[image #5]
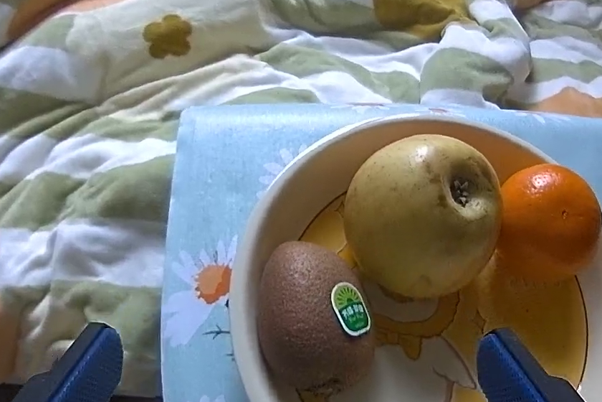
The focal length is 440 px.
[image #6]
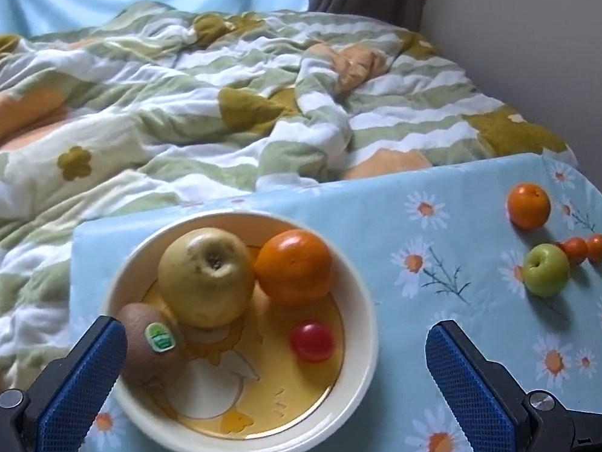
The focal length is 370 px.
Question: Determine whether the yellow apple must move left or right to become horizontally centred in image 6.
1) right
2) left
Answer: 1

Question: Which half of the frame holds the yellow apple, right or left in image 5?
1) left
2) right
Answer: 2

